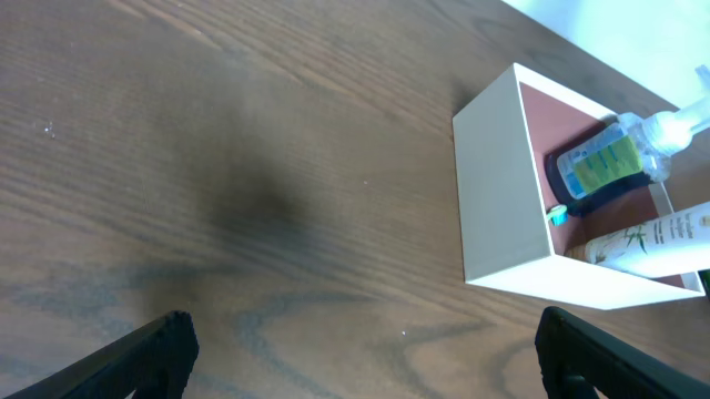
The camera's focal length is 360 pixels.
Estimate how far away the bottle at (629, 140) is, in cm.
36.0
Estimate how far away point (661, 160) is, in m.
0.348
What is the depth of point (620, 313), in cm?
40.1
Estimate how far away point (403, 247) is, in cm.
30.9
